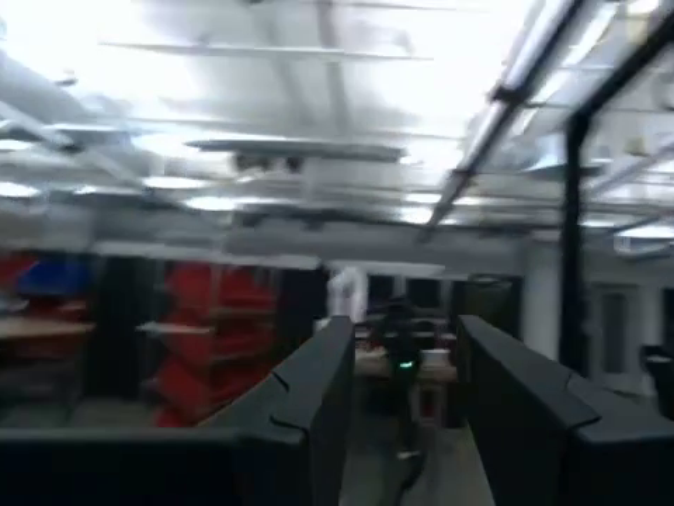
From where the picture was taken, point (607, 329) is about 439 cm away.
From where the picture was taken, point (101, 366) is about 459 cm away.
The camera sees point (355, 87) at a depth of 339 cm.
